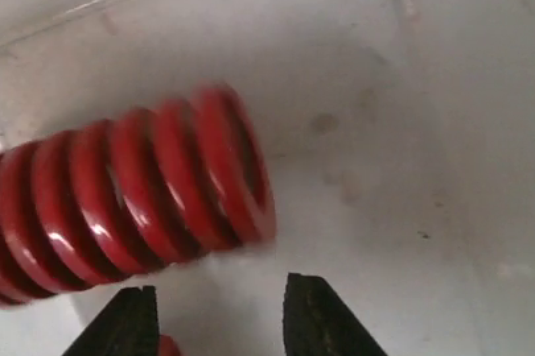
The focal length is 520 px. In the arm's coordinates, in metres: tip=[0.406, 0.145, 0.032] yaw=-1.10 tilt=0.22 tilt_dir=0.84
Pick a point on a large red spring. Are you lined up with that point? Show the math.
Large red spring: at (107, 202)
Going straight down, the gripper lands at: (220, 255)
Offset right in the picture ≈ -0.016 m
Offset up in the picture ≈ 0.023 m
Picture right, in the arm's axes = (cos(yaw), sin(yaw)) = (cos(-1.10), sin(-1.10)) = (0.454, -0.891)
Picture up, in the arm's axes = (-sin(yaw), cos(yaw)) = (0.891, 0.454)
Move = offset right × picture right + offset up × picture up = -0.016 × (0.454, -0.891) + 0.023 × (0.891, 0.454) = (0.013, 0.025) m
Goal = tip + move = (0.406, 0.145) + (0.013, 0.025) = (0.419, 0.170) m
Distance to move = √(0.013² + 0.025²) = 0.028 m
Lined up (within 0.02 m)? 0.028 ≥ 0.02, so no
